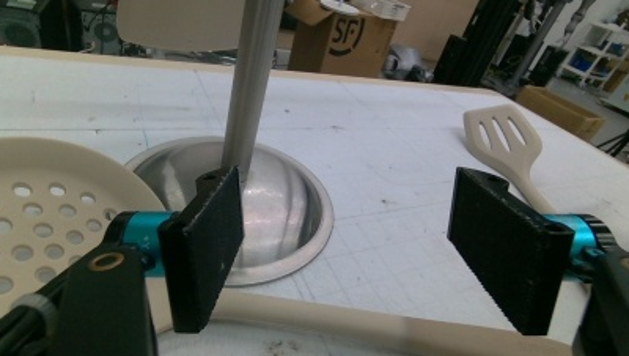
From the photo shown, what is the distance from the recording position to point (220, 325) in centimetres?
16.6

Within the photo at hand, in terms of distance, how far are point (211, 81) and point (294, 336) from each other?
30.2 cm

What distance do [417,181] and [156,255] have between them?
0.28m

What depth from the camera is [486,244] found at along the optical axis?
86 millimetres

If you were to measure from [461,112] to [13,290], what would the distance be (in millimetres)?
537

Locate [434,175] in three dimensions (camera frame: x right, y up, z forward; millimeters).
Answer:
(120, 3, 342)

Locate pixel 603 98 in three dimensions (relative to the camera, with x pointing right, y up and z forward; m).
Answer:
(3.768, 1.040, 4.413)

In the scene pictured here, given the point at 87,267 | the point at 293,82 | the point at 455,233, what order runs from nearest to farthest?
1. the point at 87,267
2. the point at 455,233
3. the point at 293,82

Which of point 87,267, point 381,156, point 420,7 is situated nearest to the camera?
point 87,267

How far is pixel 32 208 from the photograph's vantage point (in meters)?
0.15

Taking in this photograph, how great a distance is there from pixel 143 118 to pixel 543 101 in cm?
241.9

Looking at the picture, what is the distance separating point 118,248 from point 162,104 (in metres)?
0.28

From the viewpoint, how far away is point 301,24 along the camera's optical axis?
5.784 ft

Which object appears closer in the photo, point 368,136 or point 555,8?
point 368,136

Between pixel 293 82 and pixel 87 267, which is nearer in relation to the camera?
pixel 87 267

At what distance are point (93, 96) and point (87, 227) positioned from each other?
0.18 m

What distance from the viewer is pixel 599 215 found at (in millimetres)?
367

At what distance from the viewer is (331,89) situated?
0.46 meters

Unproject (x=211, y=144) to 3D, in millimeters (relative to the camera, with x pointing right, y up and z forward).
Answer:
(-85, 28, 280)

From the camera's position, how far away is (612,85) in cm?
442.8

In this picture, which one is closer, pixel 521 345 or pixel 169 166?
pixel 521 345

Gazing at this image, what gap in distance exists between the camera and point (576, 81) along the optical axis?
4720 mm

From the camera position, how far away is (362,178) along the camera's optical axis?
0.30 metres
